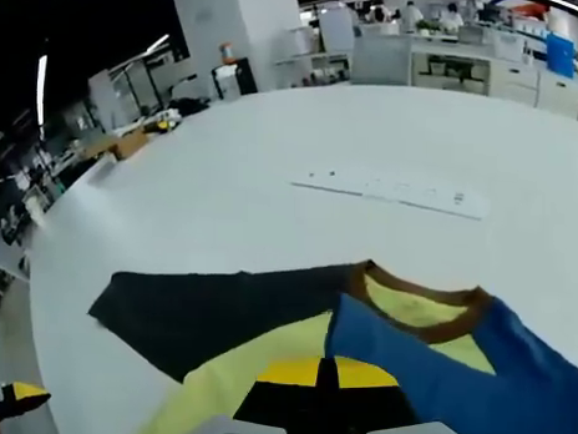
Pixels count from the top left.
- Camera distance of the blue sleeve at x=456, y=383? Measure in cm.
- 13.7 cm
- Is the surface at x=528, y=299 more in the foreground than the surface at x=283, y=255? (Y/N)
- Y
- distance the surface at x=421, y=26 and the blue sleeve at x=456, y=383
Measure in cm.
- 539.9 cm
- distance camera the surface at x=426, y=23
Measure in cm.
- 342.8 cm
- How far does the surface at x=477, y=104 lie from the point of view of this shot? Measure in cm.
- 54.9 cm
